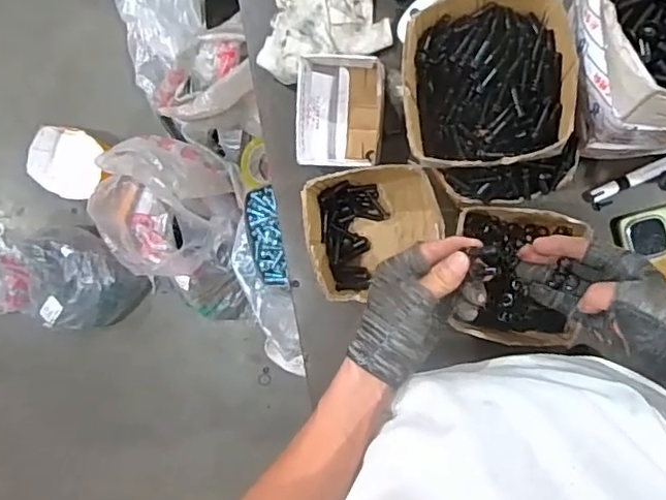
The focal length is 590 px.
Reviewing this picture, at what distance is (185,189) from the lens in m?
1.22

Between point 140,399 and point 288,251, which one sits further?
point 140,399

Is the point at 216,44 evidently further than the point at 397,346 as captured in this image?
Yes

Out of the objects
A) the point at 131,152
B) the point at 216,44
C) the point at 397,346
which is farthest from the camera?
the point at 131,152

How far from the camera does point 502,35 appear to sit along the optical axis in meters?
0.55

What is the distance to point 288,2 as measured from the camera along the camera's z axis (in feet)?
2.27

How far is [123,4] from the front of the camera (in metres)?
1.37

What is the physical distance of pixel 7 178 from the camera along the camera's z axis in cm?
150.9

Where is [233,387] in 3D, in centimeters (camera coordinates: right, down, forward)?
(-23.5, 33.0, 143.5)

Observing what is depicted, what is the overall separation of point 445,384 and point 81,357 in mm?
1304

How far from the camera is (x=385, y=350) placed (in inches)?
19.41

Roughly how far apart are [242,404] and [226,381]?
0.217 ft

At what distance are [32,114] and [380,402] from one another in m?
1.32

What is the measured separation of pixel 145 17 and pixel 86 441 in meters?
1.06

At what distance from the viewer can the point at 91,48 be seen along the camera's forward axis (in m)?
1.43

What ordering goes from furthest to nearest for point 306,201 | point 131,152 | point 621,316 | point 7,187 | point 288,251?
1. point 7,187
2. point 131,152
3. point 288,251
4. point 306,201
5. point 621,316

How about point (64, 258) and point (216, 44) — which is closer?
point (216, 44)

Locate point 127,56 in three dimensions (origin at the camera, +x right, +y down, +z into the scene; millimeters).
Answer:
(-472, -447, 1401)

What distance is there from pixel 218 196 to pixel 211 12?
0.37 m

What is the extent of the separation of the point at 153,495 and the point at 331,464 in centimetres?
120.1

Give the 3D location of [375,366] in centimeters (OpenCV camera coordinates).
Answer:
(3.6, 9.7, 49.4)

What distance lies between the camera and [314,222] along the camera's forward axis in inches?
26.32

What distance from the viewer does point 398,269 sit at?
1.687ft
